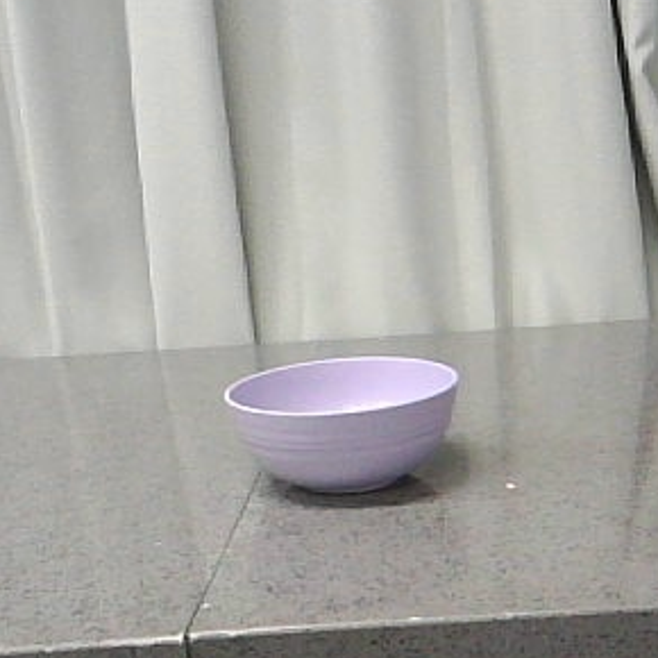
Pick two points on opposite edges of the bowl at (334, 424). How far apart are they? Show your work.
True size ≈ 11.6 cm
Edge pixels: (237, 424), (448, 424)
Size in the image = 448 − 237 = 211 px
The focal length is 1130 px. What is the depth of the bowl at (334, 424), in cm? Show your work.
Distance from the camera = focal length × true size ÷ size in the image = 1130 × 11.6 ÷ 211 = 62.1 cm
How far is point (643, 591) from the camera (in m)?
0.494
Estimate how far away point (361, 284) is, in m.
1.091
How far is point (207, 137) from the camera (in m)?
1.033
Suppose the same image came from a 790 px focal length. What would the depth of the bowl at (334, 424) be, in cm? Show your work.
Distance from the camera = focal length × true size ÷ size in the image = 790 × 11.6 ÷ 211 = 43.4 cm
